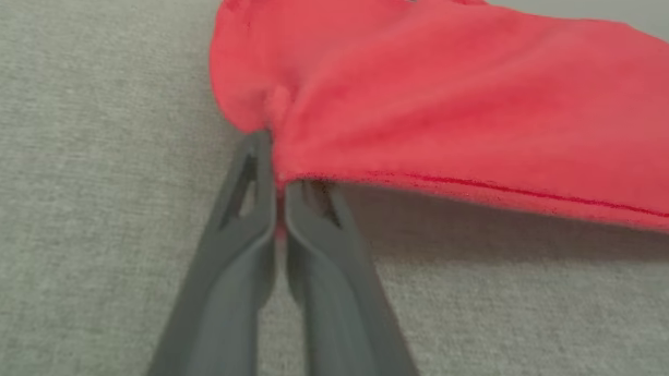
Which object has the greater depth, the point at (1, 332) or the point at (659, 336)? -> point at (659, 336)
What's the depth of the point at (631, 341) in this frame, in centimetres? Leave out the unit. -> 16.9
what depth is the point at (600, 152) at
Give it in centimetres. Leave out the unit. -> 18.1
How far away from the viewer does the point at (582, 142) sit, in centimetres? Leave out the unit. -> 18.1
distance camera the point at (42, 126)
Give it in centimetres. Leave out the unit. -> 16.6
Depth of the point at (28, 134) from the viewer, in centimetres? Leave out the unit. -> 16.2
